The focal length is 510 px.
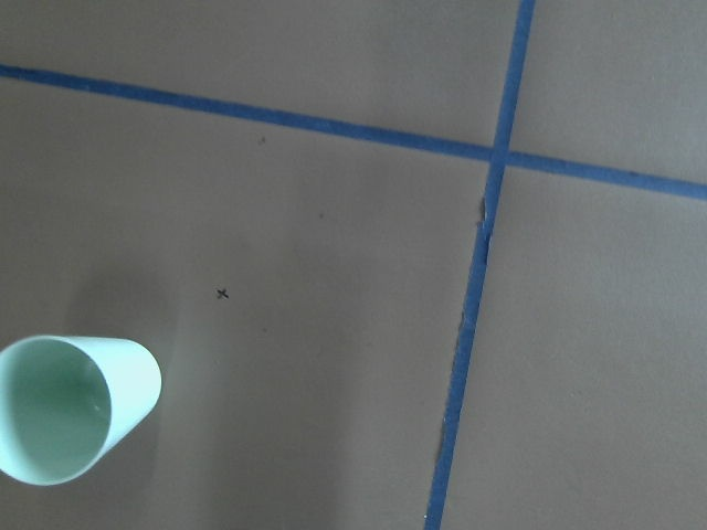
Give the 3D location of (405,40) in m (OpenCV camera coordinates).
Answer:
(0.035, -0.151, 0.347)

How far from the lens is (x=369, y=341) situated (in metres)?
0.340

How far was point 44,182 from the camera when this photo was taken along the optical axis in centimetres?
35.3

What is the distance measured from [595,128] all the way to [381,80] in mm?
146

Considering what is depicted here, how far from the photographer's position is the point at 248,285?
34.4 centimetres

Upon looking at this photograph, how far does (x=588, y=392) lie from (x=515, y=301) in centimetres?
7.5

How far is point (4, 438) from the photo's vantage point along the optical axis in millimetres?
275

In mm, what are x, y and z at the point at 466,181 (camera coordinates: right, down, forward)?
(75, -55, 341)

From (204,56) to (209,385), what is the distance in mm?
225

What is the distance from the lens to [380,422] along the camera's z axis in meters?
0.337

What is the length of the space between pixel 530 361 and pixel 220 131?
259 millimetres

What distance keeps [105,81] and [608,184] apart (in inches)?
13.75

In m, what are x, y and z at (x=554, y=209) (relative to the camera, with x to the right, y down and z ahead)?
(0.132, -0.036, 0.338)

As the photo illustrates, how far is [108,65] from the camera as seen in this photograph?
35.5 centimetres

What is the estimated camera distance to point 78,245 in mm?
350

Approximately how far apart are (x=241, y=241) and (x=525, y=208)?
0.627 feet

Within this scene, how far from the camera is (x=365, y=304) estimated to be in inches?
13.41

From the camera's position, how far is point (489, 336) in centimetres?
33.7
